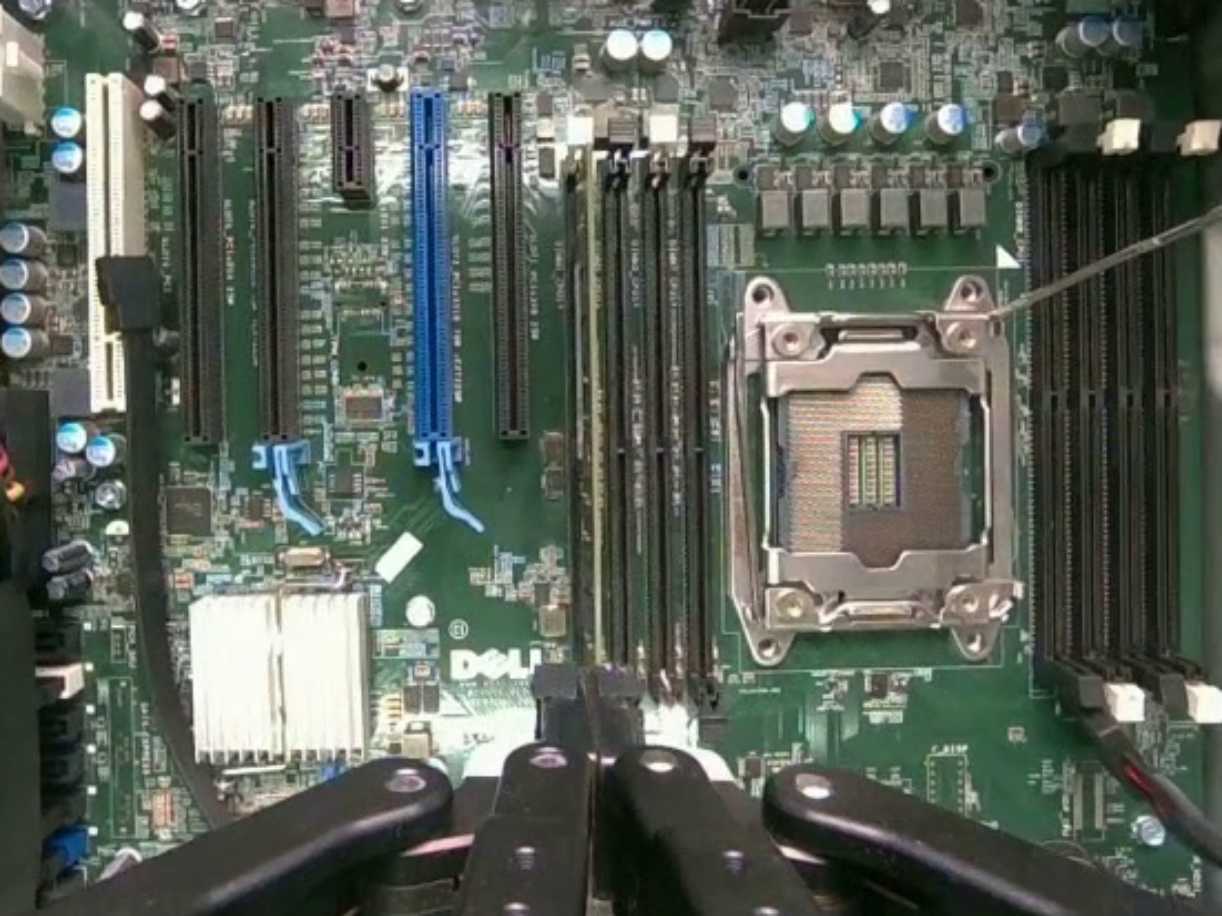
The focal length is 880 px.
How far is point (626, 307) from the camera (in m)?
0.233
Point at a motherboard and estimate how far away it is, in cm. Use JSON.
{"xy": [593, 256], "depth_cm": 23.1}
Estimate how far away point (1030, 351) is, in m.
0.236
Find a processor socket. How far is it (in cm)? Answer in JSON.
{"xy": [870, 429], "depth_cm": 23.2}
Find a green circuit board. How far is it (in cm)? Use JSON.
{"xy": [948, 728], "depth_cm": 23.6}
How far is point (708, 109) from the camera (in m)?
0.235
